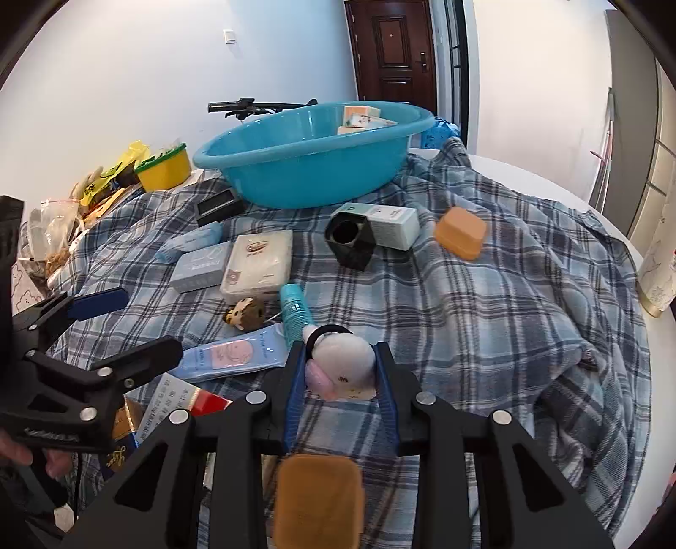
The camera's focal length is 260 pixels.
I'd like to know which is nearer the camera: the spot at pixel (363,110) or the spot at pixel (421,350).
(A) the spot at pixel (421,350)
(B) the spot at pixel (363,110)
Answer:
(A)
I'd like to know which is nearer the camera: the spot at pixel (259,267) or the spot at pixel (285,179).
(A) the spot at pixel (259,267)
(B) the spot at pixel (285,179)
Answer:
(A)
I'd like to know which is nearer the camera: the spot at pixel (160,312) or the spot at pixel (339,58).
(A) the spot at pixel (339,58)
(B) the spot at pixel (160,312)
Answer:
(B)
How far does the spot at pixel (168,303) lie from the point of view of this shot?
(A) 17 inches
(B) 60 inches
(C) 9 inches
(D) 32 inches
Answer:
(C)
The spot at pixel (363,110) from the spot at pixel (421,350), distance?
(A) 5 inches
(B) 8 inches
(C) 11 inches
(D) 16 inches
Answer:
(D)
